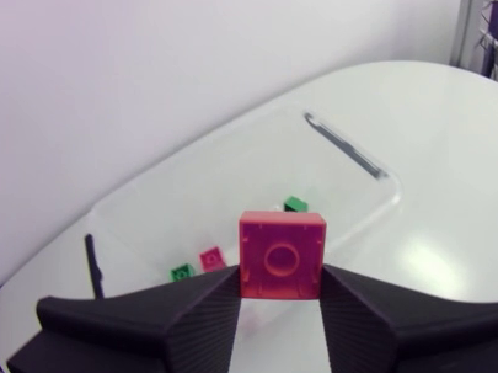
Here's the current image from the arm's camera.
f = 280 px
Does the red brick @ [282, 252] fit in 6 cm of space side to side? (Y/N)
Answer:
Y
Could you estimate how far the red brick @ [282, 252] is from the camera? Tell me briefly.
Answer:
Somewhere near 9.9 cm.
